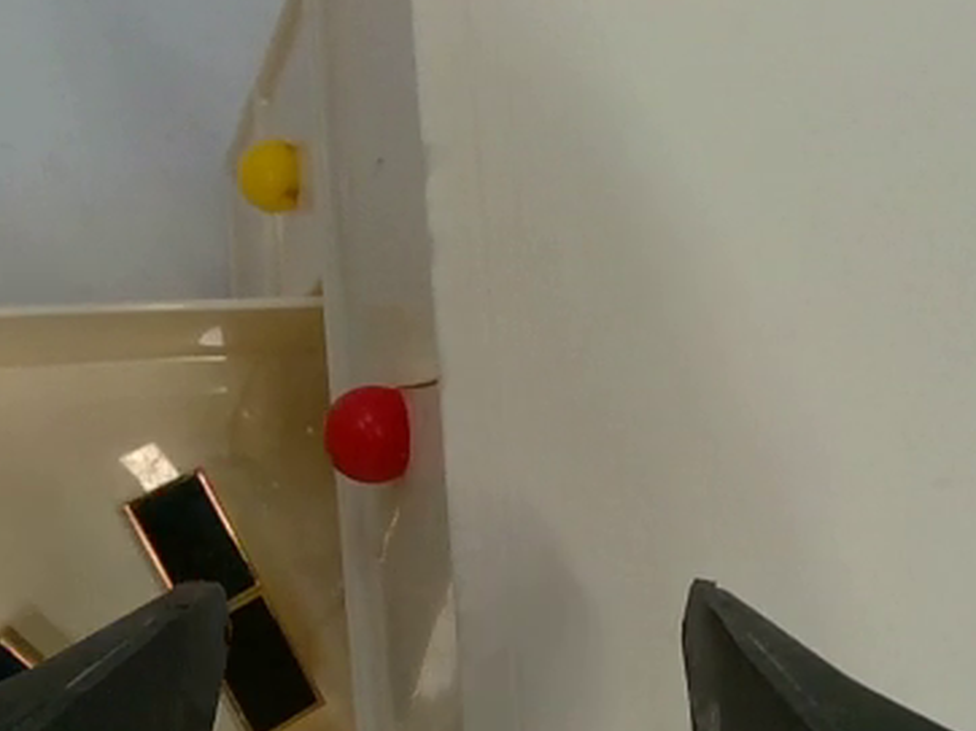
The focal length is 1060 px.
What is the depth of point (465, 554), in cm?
17.3
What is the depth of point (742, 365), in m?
0.192
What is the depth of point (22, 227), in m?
0.369
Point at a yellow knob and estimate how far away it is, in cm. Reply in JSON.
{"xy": [270, 179], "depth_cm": 27.7}
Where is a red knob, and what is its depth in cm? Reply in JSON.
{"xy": [368, 435], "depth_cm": 20.2}
